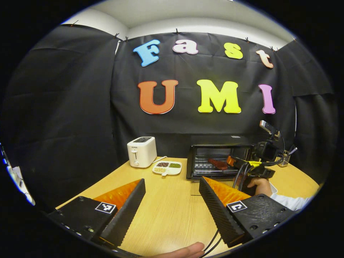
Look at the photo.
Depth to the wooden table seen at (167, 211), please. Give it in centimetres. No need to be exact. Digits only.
29
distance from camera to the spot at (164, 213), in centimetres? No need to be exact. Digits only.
28
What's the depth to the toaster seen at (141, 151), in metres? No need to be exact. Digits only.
0.61
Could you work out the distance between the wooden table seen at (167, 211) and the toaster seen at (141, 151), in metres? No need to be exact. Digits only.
0.39
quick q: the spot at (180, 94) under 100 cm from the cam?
Yes.
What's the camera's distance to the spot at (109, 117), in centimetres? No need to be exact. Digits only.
84
